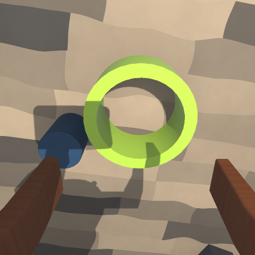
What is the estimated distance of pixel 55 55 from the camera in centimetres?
20.9

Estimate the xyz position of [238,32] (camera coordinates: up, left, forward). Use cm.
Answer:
(8.9, -10.4, 19.4)

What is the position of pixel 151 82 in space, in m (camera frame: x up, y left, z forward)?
(0.046, -0.024, 0.218)

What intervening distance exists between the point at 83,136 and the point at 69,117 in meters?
0.03

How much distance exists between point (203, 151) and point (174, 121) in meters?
0.07

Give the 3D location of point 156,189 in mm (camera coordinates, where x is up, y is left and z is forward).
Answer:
(-82, -38, 278)

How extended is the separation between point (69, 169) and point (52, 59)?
0.425ft

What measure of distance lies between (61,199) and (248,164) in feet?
0.80

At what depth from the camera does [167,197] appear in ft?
0.93

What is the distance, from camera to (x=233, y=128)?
0.779ft

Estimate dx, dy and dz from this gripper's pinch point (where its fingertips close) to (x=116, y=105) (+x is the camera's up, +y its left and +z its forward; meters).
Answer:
(0.045, 0.016, 0.131)

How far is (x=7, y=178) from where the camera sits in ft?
0.90

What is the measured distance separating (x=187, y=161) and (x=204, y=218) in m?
0.10

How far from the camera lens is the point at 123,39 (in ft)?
0.66

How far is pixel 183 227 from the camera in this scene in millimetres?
308

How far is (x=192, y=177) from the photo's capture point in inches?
10.57

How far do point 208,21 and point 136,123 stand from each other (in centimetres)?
12.2

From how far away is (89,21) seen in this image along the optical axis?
0.20 m

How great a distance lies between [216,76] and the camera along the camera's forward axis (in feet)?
0.70
